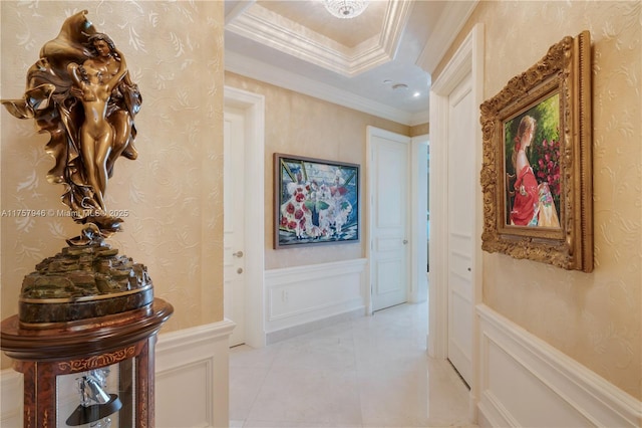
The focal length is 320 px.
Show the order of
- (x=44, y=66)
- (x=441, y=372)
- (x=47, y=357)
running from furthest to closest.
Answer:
(x=441, y=372) > (x=44, y=66) > (x=47, y=357)

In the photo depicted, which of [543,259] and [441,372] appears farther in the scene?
[441,372]

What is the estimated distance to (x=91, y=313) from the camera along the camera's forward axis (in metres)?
0.85

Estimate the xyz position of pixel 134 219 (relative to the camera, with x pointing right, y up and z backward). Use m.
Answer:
(-0.74, -0.02, -1.29)

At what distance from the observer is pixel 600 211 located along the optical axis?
1.05 m

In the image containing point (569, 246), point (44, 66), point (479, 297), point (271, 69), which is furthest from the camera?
point (271, 69)

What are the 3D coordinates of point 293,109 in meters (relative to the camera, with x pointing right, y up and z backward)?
(-0.28, 1.08, -3.34)

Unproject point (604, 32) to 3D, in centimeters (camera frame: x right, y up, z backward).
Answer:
(90, 57, -103)

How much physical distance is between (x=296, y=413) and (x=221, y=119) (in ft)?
5.99

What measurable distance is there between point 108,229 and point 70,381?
42 centimetres

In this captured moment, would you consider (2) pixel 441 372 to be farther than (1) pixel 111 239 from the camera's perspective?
Yes

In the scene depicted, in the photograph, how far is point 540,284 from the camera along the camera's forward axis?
4.51ft

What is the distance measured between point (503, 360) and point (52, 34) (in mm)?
2384

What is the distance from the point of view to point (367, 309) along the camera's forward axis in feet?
13.2

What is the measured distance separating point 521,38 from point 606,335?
128cm

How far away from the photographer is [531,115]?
1.39 meters

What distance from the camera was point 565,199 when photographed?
1165mm

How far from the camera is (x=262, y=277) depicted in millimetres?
3072

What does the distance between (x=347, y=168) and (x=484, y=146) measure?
2059mm

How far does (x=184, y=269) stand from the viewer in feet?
4.68

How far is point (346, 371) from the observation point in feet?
8.57

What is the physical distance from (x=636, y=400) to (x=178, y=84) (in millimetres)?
1914

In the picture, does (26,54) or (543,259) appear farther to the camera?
(543,259)
